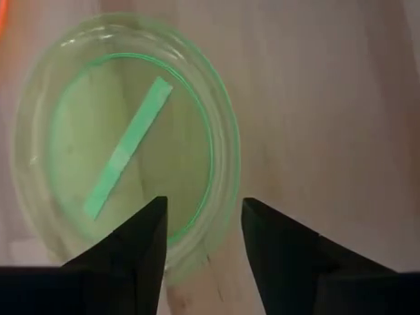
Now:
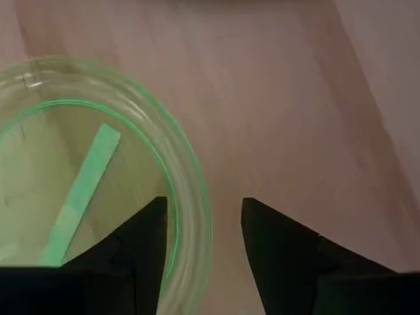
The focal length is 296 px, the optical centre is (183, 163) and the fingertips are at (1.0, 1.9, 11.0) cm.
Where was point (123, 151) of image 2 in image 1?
[172, 101]
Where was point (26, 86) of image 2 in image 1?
[99, 37]
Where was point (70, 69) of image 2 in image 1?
[135, 25]
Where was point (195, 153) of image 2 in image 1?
[233, 108]
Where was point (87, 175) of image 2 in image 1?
[140, 121]
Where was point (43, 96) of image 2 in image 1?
[110, 48]
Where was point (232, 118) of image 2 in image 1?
[271, 80]
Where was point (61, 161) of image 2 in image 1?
[118, 108]
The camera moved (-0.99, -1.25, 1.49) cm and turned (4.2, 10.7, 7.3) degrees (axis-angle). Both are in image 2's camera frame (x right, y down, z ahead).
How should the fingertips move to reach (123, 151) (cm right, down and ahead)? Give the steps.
In image 1: (172, 101)
Lens distortion: small
Without the rotation = (172, 101) rotated by (-4.2, -10.7, -7.3) degrees = (110, 127)
Disparity in y = 127 - 151 = -24 px
Pixels from centre = 127 - 163 = -36 px
Depth = (focal length · move down - pixels from centre · move ahead) / disparity = (296 · (-1.25) - (-36) · 1.49) / (-24) = (-370 - (-53.64)) / (-24) = -316.36 / (-24) = 13.2 cm
Right of the camera = (x - centre x) · depth / focal length = (123 - 183) · 13.2 / 296 = -2.7 cm
Down from the camera = (y - centre y) · depth / focal length = (151 - 163) · 13.2 / 296 = -0.5 cm
Offset = (right, down, depth) - fingertips = (-2.7, -0.5, 13.2) - (1.0, 1.9, 11.0) = (-3.7, -2.4, 2.2) cm
Between the fingers? no
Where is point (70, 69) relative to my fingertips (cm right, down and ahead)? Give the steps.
In image 1: (135, 25)
Lens distortion: small
Without the rotation = (135, 25) rotated by (-4.2, -10.7, -7.3) degrees = (62, 55)
Disparity in y = 55 - 69 = -14 px
Pixels from centre = 55 - 163 = -108 px
Depth = (focal length · move down - pixels from centre · move ahead) / disparity = (296 · (-1.25) - (-108) · 1.49) / (-14) = (-370 - (-160.92)) / (-14) = -209.08 / (-14) = 14.9 cm
Right of the camera = (x - centre x) · depth / focal length = (70 - 183) · 14.9 / 296 = -5.7 cm
Down from the camera = (y - centre y) · depth / focal length = (69 - 163) · 14.9 / 296 = -4.7 cm
Offset = (right, down, depth) - fingertips = (-5.7, -4.7, 14.9) - (1.0, 1.9, 11.0) = (-6.7, -6.6, 3.9) cm
Between the fingers? no
